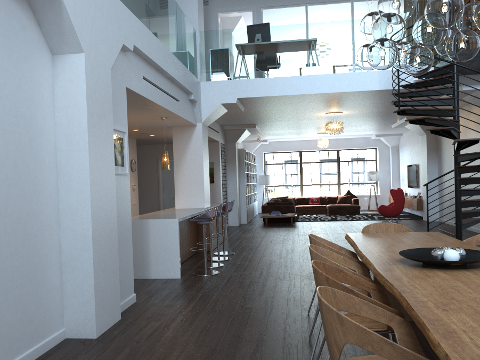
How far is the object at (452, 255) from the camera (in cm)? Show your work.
Edges: (443, 255), (459, 255)
Actual span ≈ 11.1 cm
Apparent span = 459 - 443 = 16 px
Focal length ≈ 470 px
Depth = focal length × actual span / apparent span = 470 × 11.1 / 16 = 326.1 cm
